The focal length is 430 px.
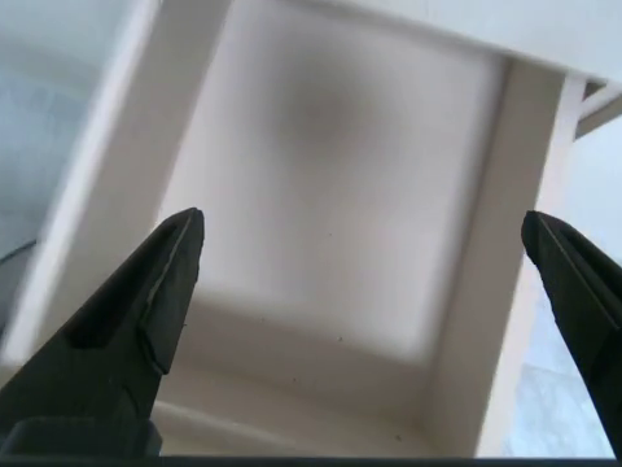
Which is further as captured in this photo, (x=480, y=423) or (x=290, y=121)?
(x=290, y=121)

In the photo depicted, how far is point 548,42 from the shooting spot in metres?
0.276

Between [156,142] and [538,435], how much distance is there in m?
0.868

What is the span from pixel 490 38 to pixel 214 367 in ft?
1.229

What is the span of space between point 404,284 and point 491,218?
108mm

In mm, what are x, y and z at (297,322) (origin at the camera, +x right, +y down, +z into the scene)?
(-13, 89, 429)

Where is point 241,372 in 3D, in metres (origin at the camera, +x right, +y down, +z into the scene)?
(-0.068, 0.138, 0.425)

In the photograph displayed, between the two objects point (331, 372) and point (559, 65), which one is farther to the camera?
point (331, 372)

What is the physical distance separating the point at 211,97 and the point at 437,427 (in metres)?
0.395

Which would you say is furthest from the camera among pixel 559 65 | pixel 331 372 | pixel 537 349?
pixel 537 349

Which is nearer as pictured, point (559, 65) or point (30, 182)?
point (559, 65)

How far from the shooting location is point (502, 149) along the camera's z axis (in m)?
0.403

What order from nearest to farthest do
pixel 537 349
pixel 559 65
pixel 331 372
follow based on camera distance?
pixel 559 65
pixel 331 372
pixel 537 349

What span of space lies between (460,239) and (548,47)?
0.204m

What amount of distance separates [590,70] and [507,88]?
0.143m

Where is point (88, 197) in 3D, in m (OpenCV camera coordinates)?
(-0.164, -0.027, 0.323)

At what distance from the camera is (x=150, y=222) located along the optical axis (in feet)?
1.468

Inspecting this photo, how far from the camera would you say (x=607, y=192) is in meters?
0.504

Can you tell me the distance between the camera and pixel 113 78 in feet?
1.012

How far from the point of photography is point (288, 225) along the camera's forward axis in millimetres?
440

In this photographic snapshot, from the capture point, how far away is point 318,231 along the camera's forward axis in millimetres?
438

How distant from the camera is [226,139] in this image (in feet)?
1.478

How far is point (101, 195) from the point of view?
34.0cm
